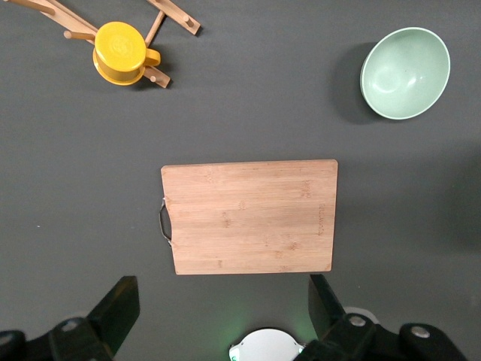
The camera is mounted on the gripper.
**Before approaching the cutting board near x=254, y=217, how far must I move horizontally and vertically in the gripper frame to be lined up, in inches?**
Right 1.3 in / down 1.6 in.

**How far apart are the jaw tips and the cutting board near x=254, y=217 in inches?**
About 16.3 in.

